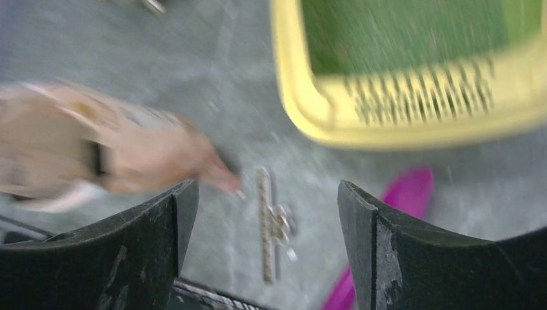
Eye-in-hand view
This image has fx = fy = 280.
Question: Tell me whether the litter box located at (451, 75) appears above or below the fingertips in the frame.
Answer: Above

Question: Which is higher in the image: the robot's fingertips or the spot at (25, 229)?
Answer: The robot's fingertips

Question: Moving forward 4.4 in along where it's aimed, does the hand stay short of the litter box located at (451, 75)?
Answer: Yes

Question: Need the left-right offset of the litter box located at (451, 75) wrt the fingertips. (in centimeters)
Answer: right: 17.6

